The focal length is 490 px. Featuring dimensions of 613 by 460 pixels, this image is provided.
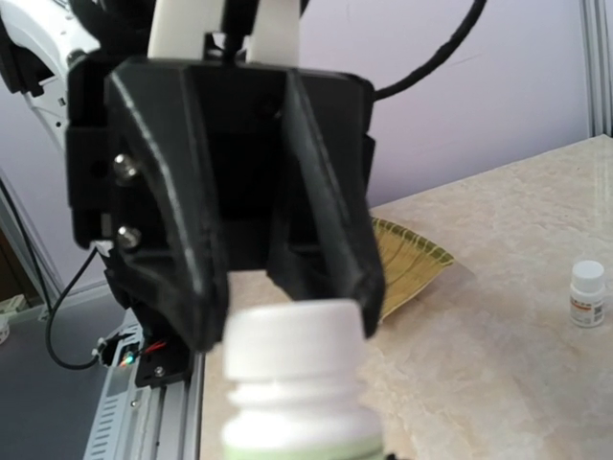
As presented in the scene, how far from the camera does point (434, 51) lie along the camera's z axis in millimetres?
729

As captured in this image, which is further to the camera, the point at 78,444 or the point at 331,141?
the point at 78,444

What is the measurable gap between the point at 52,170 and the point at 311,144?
73.7 cm

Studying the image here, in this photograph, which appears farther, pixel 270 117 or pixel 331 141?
pixel 270 117

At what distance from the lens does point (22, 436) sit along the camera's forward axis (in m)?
0.51

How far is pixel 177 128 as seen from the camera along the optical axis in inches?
4.20

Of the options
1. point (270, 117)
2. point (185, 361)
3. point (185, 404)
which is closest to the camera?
point (270, 117)

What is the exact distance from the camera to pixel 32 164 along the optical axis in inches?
28.31

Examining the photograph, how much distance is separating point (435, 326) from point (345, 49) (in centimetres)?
43.7

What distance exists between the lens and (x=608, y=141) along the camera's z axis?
2.422ft

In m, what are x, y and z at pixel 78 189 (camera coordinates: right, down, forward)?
(-0.073, -0.013, 0.151)

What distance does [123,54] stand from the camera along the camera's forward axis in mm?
201

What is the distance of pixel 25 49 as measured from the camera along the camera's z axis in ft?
1.36

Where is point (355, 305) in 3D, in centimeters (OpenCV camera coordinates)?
(1.0, 1.3, 8.6)

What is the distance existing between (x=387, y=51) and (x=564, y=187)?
1.094ft

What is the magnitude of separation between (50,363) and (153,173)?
25.72 inches

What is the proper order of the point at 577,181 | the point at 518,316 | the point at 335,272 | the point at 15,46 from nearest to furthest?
the point at 335,272 → the point at 15,46 → the point at 518,316 → the point at 577,181

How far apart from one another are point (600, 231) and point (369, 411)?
58.0cm

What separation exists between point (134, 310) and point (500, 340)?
0.41 meters

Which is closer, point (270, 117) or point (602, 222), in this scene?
point (270, 117)

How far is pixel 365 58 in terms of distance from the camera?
0.72 m

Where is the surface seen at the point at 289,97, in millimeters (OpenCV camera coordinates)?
(-3, -37, 133)

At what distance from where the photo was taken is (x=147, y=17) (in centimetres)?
18.8
